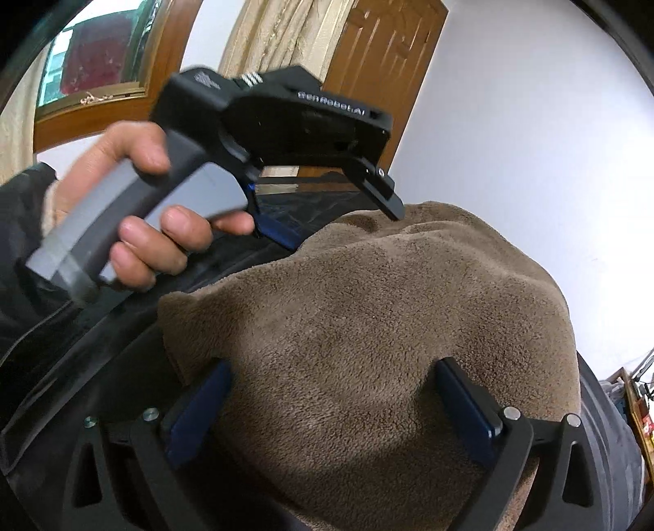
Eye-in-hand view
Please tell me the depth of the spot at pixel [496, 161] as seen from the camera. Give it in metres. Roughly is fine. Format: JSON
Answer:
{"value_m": 1.16}
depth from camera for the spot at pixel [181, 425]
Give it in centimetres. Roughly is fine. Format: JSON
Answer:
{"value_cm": 6}
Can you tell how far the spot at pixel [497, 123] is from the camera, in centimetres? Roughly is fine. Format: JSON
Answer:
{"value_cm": 106}
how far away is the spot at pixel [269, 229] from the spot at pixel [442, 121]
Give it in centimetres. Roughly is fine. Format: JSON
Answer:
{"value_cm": 174}
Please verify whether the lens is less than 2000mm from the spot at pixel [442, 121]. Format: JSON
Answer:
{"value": true}
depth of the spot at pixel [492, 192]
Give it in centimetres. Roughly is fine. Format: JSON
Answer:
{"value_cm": 125}
